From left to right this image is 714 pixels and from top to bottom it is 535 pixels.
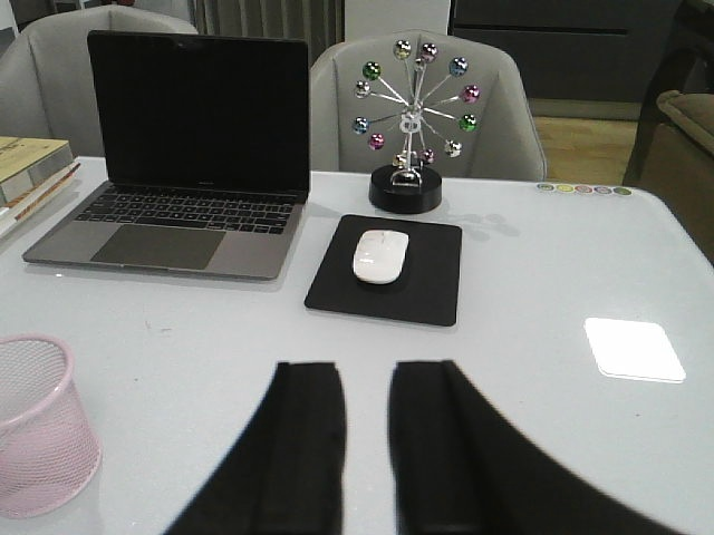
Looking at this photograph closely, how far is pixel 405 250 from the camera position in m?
0.648

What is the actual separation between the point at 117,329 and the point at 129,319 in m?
0.017

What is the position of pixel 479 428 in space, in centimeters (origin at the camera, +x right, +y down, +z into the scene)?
(2.0, 2.8, 9.0)

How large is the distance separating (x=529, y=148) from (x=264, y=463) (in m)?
0.882

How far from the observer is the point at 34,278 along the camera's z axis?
24.87 inches

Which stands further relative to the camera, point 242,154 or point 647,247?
point 242,154

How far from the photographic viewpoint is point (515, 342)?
0.552 m

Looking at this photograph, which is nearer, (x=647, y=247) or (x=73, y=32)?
(x=647, y=247)

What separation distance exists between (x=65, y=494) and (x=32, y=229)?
1.438ft

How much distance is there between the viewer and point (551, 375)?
516mm

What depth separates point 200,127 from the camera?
2.540ft

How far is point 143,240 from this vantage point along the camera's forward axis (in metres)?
0.684

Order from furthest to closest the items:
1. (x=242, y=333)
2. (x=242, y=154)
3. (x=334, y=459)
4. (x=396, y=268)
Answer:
(x=242, y=154)
(x=396, y=268)
(x=242, y=333)
(x=334, y=459)

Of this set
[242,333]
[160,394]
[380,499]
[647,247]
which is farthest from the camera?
[647,247]

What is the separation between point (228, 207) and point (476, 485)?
708 millimetres

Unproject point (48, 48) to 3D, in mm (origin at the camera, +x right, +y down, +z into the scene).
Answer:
(-611, -414, 1110)

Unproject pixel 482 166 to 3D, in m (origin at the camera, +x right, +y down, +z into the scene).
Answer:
(0.226, -0.155, 0.963)

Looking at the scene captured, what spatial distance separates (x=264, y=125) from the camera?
2.500ft

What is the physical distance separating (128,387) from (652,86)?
215.1 cm

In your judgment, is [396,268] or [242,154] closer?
[396,268]

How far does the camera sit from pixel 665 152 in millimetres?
1502

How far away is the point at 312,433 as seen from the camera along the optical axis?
0.298 ft

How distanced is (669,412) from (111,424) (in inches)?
18.81
